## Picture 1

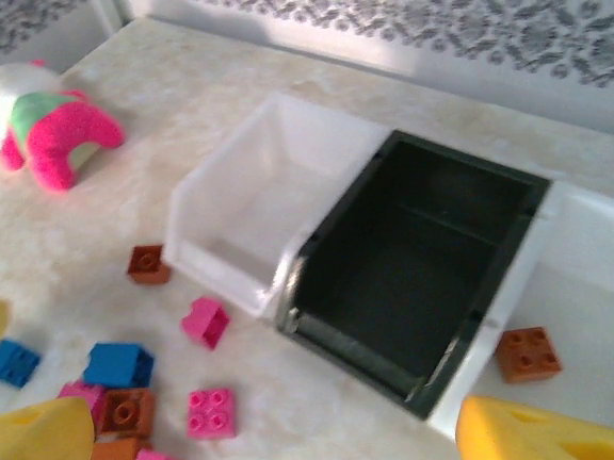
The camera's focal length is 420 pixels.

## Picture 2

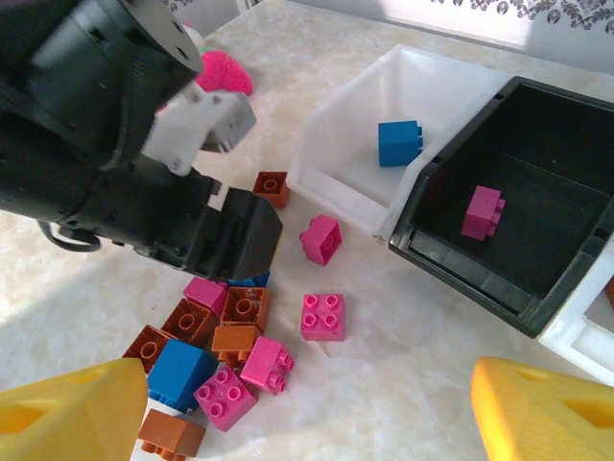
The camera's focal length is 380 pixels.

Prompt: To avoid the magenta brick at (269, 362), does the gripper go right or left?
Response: Right

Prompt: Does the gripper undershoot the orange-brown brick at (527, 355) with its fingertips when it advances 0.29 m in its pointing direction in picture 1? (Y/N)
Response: N

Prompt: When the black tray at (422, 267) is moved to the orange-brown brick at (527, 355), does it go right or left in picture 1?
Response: Right

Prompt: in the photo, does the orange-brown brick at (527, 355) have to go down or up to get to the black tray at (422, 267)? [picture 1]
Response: Up

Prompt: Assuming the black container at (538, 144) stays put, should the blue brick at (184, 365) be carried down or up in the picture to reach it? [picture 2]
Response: Up

